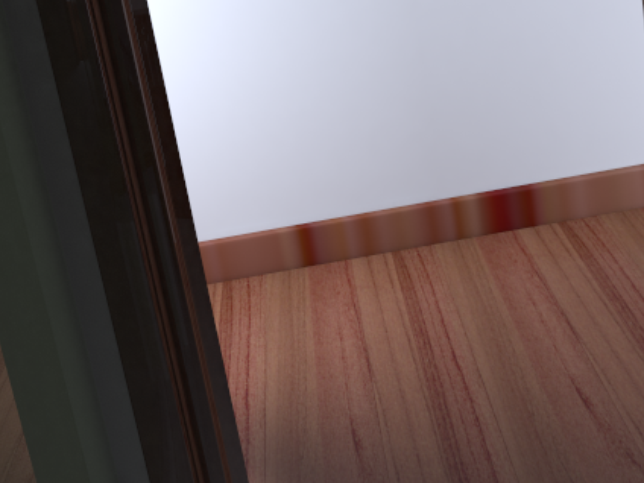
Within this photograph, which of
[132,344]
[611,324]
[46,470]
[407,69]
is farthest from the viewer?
[407,69]

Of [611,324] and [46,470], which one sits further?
[611,324]

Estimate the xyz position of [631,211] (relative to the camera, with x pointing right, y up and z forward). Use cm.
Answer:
(79, 8, 340)

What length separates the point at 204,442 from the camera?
1934 mm

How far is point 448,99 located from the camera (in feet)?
10.9

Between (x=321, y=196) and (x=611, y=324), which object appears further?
(x=321, y=196)

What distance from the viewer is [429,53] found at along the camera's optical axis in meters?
3.29

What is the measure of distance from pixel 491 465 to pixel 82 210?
95cm

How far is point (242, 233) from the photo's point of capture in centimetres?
343

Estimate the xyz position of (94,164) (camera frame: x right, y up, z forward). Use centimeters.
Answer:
(-28, 10, 172)

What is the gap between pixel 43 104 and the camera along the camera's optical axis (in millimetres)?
1691

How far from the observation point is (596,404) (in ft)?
8.13

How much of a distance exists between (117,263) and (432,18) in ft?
5.55

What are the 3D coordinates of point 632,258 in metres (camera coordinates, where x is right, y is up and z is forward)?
(0.73, -0.04, 3.11)

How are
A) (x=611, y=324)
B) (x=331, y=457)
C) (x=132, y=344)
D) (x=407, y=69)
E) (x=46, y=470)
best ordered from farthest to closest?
(x=407, y=69) > (x=611, y=324) > (x=331, y=457) > (x=132, y=344) > (x=46, y=470)

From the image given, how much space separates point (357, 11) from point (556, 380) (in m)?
1.12

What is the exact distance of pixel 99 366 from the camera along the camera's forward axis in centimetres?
181

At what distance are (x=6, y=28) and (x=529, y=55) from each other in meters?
1.89

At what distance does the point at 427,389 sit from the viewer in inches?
105

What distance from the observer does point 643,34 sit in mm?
3297

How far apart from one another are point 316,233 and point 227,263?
0.78ft

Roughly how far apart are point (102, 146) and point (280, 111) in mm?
1638

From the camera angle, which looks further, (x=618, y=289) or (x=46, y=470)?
(x=618, y=289)
